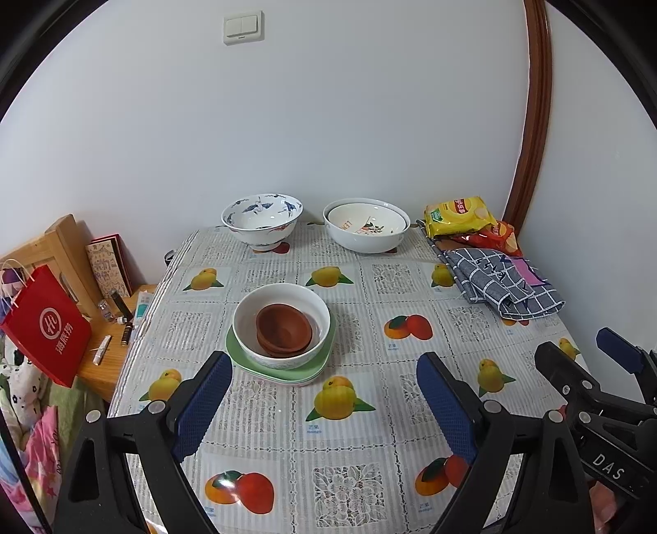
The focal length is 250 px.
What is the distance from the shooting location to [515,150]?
1.718 feet

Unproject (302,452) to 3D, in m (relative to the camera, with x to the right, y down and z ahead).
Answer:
(-0.026, 0.193, 0.247)

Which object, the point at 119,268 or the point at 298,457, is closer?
the point at 298,457

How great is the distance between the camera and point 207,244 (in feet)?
1.832

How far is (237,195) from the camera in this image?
23.13 inches

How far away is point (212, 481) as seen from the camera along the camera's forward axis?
206 millimetres

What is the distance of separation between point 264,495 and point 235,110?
0.694m

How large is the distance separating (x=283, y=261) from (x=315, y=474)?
397mm

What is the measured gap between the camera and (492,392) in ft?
0.961

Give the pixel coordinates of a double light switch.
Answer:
[242, 27]

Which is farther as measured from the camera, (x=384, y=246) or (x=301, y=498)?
(x=384, y=246)

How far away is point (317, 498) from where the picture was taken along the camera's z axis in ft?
0.671

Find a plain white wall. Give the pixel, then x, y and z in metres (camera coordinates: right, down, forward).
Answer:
(349, 123), at (0.058, -0.379, 0.498)

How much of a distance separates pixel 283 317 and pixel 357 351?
12.0cm

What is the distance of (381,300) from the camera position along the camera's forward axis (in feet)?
1.434

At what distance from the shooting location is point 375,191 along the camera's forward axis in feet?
2.019

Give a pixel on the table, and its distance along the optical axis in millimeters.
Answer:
[369,296], 444 millimeters

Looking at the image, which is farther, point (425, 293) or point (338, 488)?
point (425, 293)

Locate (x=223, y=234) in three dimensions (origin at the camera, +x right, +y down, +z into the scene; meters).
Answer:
(-0.256, -0.130, 0.595)

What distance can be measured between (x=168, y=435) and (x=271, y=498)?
23.2 centimetres
